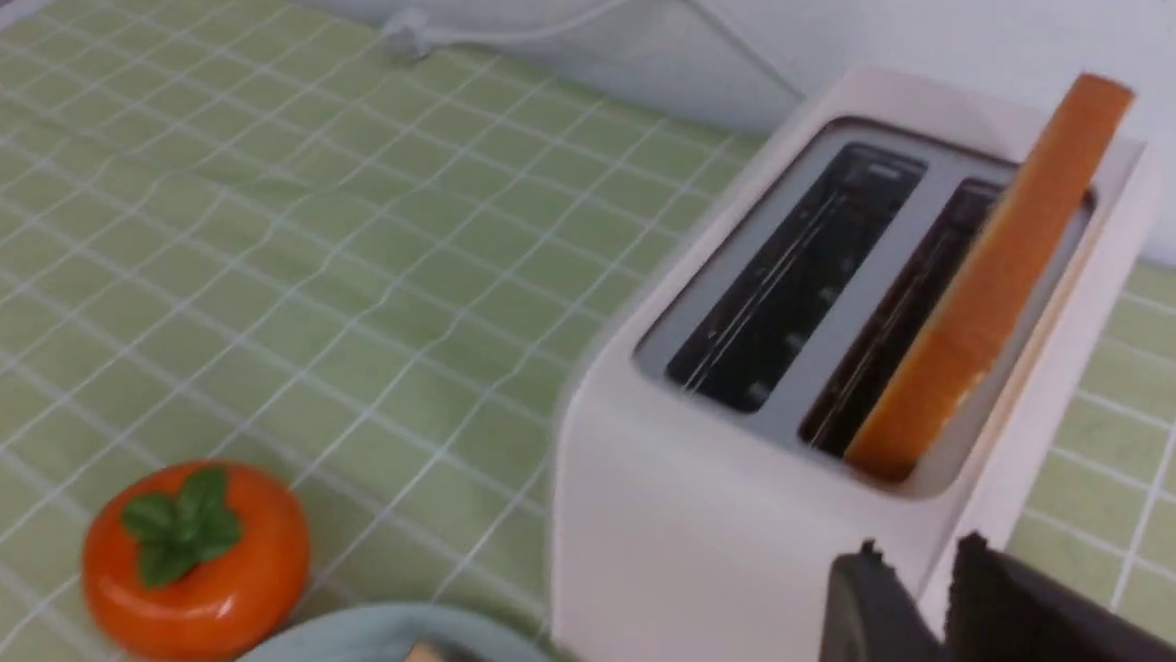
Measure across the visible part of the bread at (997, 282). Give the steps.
Physical size ≈ 1.7 cm
Edges: (964, 262), (1027, 300)
Apparent size = √((1027 − 964)² + (300 − 262)²) = 74 px
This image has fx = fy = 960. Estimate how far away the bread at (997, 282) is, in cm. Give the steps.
Depth = focal length × physical size ÷ apparent size = 960 × 1.7 ÷ 74 = 22.1 cm
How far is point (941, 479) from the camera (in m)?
0.24
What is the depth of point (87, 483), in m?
0.48
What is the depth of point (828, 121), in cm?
35.5
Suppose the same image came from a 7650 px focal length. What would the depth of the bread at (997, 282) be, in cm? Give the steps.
Depth = focal length × physical size ÷ apparent size = 7650 × 1.7 ÷ 74 = 175.7 cm
